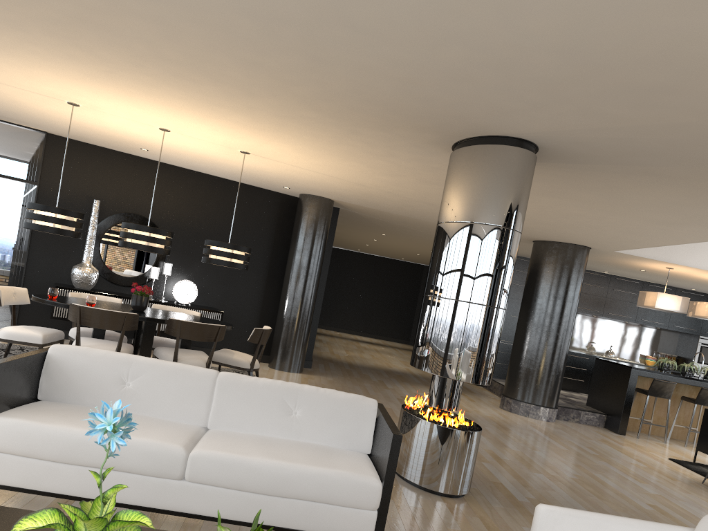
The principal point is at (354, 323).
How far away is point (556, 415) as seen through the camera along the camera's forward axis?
9.46 m

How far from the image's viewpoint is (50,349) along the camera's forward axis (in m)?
3.47

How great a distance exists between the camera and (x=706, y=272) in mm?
9646

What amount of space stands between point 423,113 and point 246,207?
5608 mm

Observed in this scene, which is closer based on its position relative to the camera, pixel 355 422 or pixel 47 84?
pixel 355 422

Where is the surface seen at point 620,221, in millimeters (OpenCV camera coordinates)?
(2997, -1152, 6864)

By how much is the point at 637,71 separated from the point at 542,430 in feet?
20.4

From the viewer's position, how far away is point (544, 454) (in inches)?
271

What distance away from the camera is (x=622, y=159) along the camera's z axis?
4523 mm

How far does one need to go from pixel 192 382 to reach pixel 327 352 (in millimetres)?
9728

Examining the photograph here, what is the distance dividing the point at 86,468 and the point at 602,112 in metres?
3.48

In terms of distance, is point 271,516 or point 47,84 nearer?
point 271,516

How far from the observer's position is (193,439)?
319 centimetres

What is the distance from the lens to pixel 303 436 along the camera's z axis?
3565mm

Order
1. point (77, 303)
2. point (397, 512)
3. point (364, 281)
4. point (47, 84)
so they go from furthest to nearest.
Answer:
point (364, 281) > point (77, 303) > point (47, 84) > point (397, 512)

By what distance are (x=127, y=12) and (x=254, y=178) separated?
5295mm

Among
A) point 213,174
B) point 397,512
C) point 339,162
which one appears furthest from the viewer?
point 213,174

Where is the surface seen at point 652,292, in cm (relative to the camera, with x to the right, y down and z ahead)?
(479, -50, 979)

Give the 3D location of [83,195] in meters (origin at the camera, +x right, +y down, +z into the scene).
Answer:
(-3.74, -1.78, 8.44)

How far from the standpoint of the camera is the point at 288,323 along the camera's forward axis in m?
9.37

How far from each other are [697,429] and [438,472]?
7.25 meters

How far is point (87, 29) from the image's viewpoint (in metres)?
3.91

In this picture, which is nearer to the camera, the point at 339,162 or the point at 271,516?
the point at 271,516
